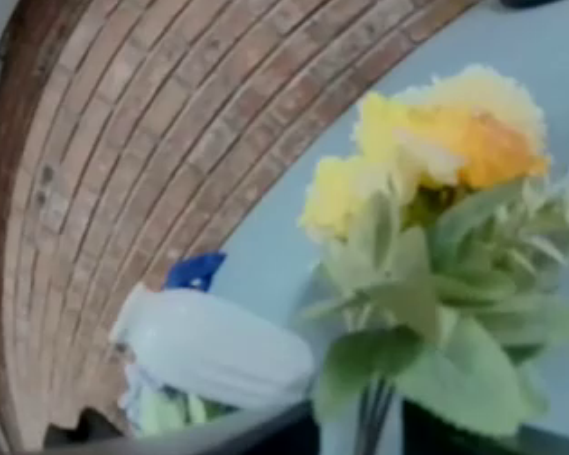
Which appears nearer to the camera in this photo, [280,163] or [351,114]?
[351,114]

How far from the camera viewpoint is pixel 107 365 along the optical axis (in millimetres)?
885

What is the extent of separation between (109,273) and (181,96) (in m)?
0.484

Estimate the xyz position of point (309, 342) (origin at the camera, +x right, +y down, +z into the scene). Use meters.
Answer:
(0.018, 0.091, 0.204)

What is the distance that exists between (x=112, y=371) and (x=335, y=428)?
3.615ft

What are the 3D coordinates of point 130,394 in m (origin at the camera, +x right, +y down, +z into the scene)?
(-0.160, 0.155, 0.232)

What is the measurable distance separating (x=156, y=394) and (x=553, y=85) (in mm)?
435

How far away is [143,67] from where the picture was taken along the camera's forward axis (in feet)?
1.586

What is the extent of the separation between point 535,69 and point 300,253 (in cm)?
31.3

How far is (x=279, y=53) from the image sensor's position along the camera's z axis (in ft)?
1.566

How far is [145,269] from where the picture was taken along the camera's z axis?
69.2cm

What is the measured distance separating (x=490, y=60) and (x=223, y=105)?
0.447m

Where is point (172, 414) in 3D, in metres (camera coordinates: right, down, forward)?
(-0.106, 0.156, 0.205)

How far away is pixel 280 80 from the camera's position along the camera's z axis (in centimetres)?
49.9

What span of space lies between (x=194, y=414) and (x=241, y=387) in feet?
0.328

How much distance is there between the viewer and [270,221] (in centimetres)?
47.4

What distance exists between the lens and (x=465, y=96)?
10.0cm

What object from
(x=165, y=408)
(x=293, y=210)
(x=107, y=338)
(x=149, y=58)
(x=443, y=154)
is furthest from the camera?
(x=107, y=338)

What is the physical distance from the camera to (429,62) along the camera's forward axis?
37.2cm

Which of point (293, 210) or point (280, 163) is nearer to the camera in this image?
point (293, 210)

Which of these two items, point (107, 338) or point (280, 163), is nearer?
point (280, 163)

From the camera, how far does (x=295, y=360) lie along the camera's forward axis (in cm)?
16.7

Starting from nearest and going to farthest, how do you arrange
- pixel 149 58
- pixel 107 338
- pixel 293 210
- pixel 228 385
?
pixel 228 385 → pixel 293 210 → pixel 149 58 → pixel 107 338
